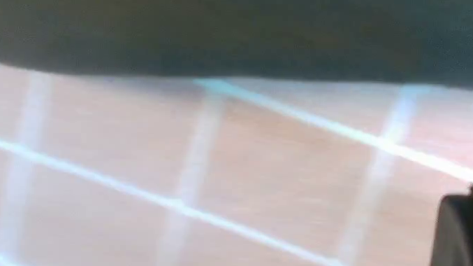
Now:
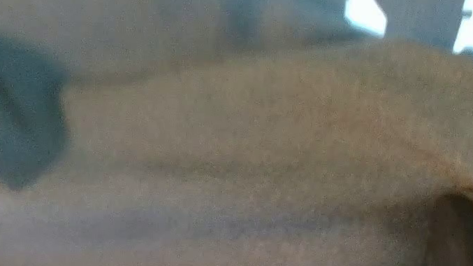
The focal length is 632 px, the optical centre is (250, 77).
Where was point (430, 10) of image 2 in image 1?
out of view
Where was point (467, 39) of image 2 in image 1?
out of view
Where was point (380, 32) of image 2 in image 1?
out of view
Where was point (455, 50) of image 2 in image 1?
out of view
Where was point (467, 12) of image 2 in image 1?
out of view
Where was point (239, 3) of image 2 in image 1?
out of view
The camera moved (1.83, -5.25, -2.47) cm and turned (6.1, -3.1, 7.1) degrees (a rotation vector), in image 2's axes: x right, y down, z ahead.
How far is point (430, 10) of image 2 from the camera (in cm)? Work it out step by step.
Same point in image 1: out of view, so can't triangulate
Depth ≈ 12.7 cm
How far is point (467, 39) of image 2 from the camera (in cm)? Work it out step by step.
Same point in image 1: out of view, so can't triangulate
Depth ≈ 12.7 cm
